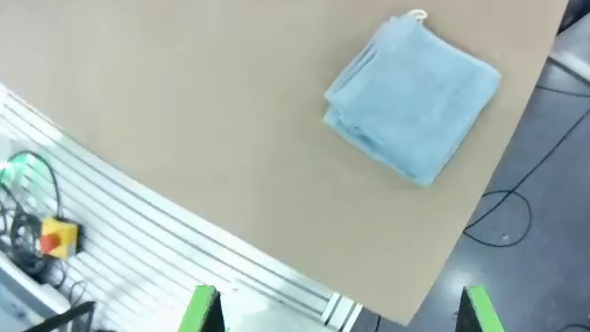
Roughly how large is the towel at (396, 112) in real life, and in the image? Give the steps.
True span ≈ 19.0 cm
Opposite edges: (367, 153), (448, 44)
Apparent span = √((448 - 367)² + (153 - 44)²) = 136 px
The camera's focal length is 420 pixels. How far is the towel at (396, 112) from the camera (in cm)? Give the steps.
Depth = focal length × true span / apparent span = 420 × 19.0 / 136 = 58.7 cm
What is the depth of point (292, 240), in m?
0.61
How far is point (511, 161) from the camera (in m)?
1.46
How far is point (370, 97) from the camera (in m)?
0.54
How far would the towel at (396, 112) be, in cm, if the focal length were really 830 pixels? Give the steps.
Depth = focal length × true span / apparent span = 830 × 19.0 / 136 = 116.0 cm
